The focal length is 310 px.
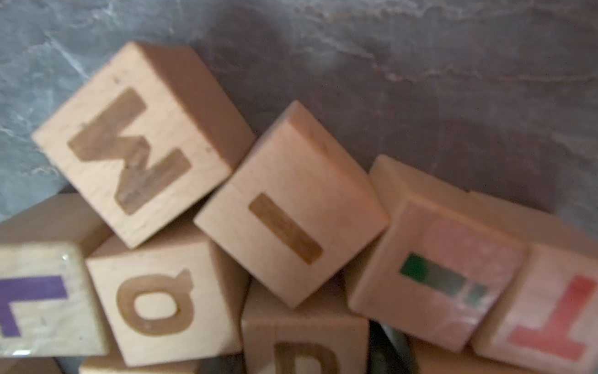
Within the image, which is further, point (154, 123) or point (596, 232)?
point (596, 232)

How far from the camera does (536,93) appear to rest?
0.083 meters

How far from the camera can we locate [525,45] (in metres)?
0.079

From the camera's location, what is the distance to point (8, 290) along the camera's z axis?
75 millimetres

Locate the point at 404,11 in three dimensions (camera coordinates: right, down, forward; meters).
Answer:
(0.028, -0.043, 0.078)

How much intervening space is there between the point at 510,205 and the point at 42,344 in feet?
0.422

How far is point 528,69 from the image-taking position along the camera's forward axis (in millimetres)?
81

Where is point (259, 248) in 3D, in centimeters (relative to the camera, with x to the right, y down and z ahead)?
(-0.9, 1.2, 6.9)

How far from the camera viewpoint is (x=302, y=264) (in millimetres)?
70

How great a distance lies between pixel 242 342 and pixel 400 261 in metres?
0.043

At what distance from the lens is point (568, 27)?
77 millimetres

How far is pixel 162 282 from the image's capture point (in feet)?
0.240

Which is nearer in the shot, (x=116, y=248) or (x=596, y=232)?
(x=116, y=248)

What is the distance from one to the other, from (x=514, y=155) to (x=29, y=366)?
173 mm

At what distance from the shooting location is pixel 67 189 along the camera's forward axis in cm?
9.9

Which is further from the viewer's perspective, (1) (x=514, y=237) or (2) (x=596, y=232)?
(2) (x=596, y=232)

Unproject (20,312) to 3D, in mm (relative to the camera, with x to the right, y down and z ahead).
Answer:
(-67, 28, 77)

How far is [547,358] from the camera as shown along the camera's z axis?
76 millimetres

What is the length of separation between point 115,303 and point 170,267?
0.057 ft

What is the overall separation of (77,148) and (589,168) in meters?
0.134

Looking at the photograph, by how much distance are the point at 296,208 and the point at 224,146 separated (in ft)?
0.065
